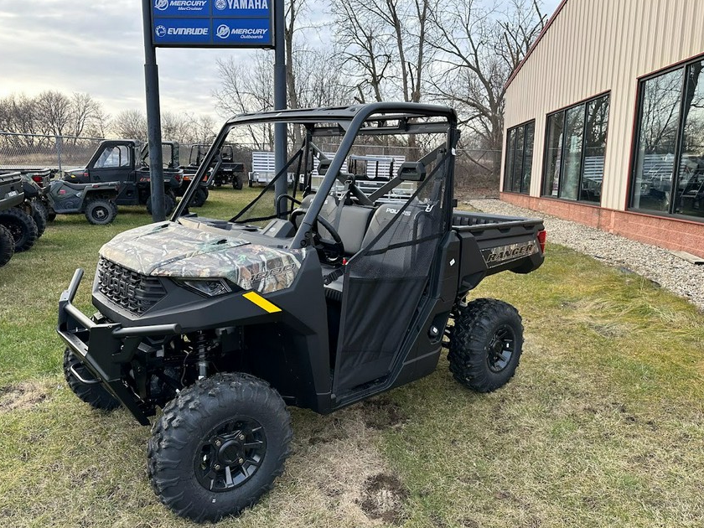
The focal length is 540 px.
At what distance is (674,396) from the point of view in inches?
146

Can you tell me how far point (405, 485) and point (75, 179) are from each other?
12.6 m

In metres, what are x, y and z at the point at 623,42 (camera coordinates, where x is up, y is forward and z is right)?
(3.94, 9.55, 4.81)

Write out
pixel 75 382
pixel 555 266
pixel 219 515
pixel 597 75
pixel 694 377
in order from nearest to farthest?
pixel 219 515 < pixel 75 382 < pixel 694 377 < pixel 555 266 < pixel 597 75

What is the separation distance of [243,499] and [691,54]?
320 inches

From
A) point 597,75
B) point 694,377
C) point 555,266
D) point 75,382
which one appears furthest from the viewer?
point 597,75

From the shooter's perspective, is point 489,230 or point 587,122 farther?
point 587,122

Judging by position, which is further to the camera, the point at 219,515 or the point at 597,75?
the point at 597,75

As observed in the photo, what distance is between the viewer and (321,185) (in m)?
2.57

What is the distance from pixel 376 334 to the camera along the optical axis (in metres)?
2.94

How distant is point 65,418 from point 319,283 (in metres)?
1.97

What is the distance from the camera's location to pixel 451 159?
3.19m

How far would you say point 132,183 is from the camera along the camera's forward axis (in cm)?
1302

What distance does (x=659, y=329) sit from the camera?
501 cm

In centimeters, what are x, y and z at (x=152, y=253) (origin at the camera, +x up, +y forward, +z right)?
(5, 250, -92)

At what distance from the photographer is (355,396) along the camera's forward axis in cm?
285

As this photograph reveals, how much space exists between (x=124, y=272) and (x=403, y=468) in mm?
1744

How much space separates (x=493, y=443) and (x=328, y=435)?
0.96m

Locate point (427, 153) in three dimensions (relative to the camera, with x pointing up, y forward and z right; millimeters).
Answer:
(654, 3196, 450)

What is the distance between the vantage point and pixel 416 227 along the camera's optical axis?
3056 mm

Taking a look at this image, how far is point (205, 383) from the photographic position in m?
2.43

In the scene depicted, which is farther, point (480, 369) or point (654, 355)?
point (654, 355)

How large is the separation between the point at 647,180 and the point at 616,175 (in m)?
0.91
